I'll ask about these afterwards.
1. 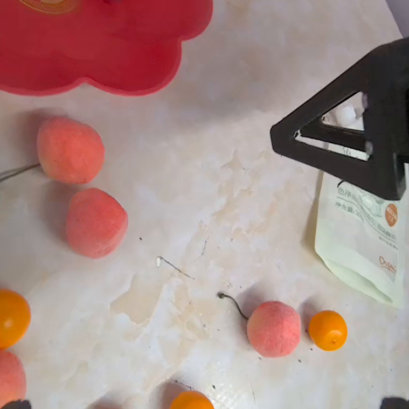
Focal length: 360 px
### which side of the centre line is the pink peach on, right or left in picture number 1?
Right

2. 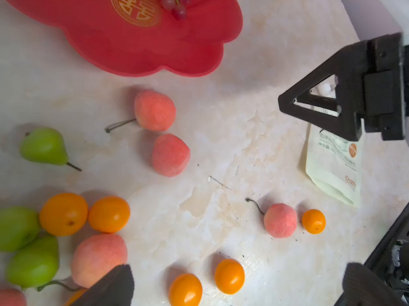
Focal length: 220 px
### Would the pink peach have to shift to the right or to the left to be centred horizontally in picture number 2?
Left

